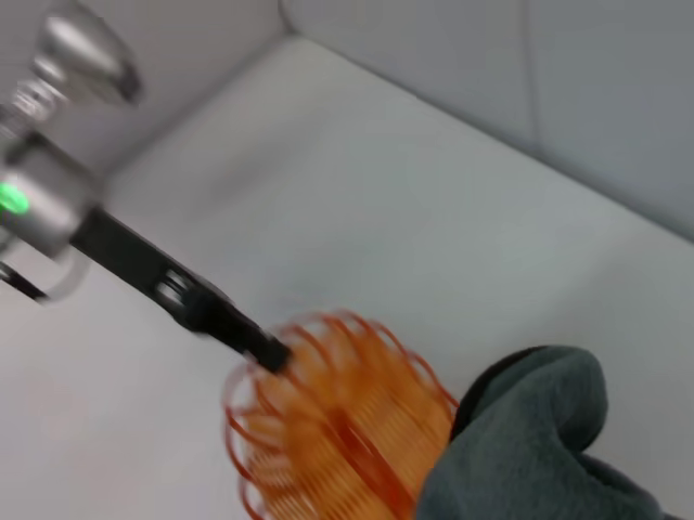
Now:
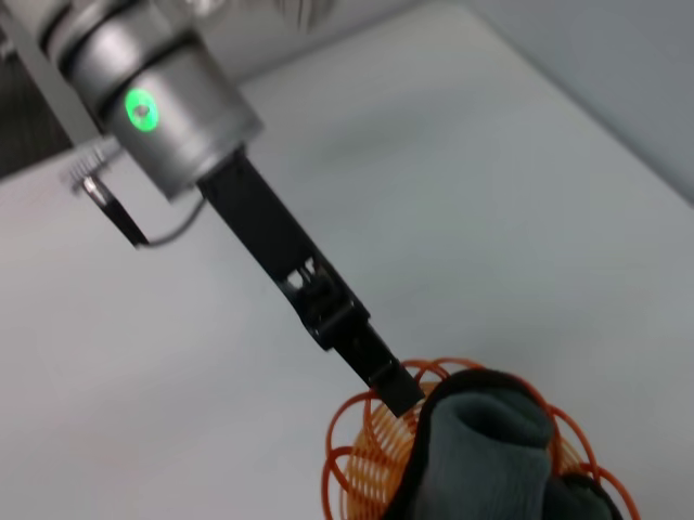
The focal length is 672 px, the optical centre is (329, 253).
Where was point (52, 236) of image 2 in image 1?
[5, 327]
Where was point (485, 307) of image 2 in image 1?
[376, 280]
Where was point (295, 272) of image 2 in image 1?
[162, 284]
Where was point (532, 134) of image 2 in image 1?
[385, 129]
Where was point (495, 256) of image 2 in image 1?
[375, 236]
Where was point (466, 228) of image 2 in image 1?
[349, 220]
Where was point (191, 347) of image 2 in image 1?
[144, 384]
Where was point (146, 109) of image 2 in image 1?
[17, 198]
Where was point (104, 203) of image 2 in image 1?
[7, 276]
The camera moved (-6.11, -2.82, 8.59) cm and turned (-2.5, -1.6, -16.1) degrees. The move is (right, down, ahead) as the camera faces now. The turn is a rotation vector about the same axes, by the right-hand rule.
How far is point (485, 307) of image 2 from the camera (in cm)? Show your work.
Match in image 1: (376, 280)
Lens distortion: small
Without the rotation = (376, 280) rotated by (2.5, 1.6, 16.1) degrees = (389, 266)
Shift in x = 389 - 485 = -96 px
Pixels from centre = 389 - 329 = 60 px
Depth = (focal length × move right - pixels from centre × move ahead) / shift = (672 × (-6.11) - 60 × 8.59) / (-96) = (-4105.92 - 515.4) / (-96) = -4621.32 / (-96) = 48.1 cm
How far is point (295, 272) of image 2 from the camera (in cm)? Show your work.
Match in image 1: (162, 284)
Lens distortion: small
Without the rotation = (162, 284) rotated by (2.5, 1.6, 16.1) degrees = (184, 210)
Shift in x = 184 - 295 = -111 px
Pixels from centre = 184 - 329 = -145 px
Depth = (focal length × move right - pixels from centre × move ahead) / shift = (672 × (-6.11) - (-145) × 8.59) / (-111) = (-4105.92 - (-1245.55)) / (-111) = -2860.37 / (-111) = 25.8 cm
